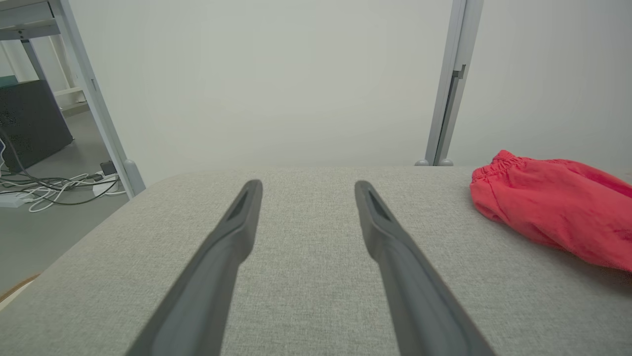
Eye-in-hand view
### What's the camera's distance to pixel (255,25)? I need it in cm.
59.2

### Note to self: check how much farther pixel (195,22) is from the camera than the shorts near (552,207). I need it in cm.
37.5

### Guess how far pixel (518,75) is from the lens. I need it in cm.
58.9

